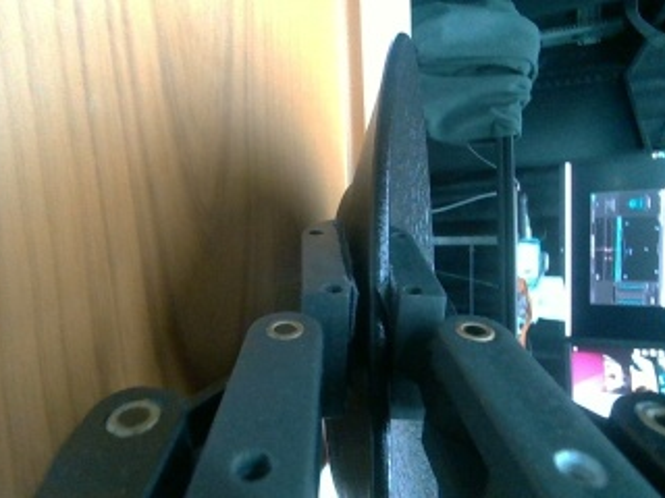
Operator: Could you estimate how far the surface at (x=468, y=293) is from the camera?
(A) 178.9 cm
(B) 103.3 cm
Robot: (A)
Operator: Could you estimate how far the surface at (x=256, y=129) is from the camera?
(A) 20.0 cm
(B) 42.9 cm
Robot: (A)
Operator: Could you estimate how far the surface at (x=188, y=308) is from the camera?
(A) 15.9 cm
(B) 8.9 cm
Robot: (A)
Operator: Could you estimate how far the surface at (x=252, y=202) is from the camera?
(A) 44.7 cm
(B) 67.4 cm
(C) 19.7 cm
(D) 29.7 cm
Robot: (C)
Operator: Could you estimate how far the surface at (x=595, y=277) is from the camera?
(A) 252.8 cm
(B) 148.8 cm
Robot: (B)
Operator: Could you estimate how far the surface at (x=397, y=270) is from the camera?
(A) 4.0 cm
(B) 1.8 cm
(C) 8.8 cm
(D) 19.4 cm
Robot: (C)
Operator: Estimate how far from the lens the surface at (x=508, y=129) is.
(A) 164.6 cm
(B) 252.7 cm
(C) 107.1 cm
(D) 388.2 cm
Robot: (C)
Operator: Can you estimate how far the surface at (x=397, y=270) is from the surface at (x=188, y=308)?
(A) 29.4 cm
(B) 16.9 cm
(C) 9.7 cm
Robot: (C)
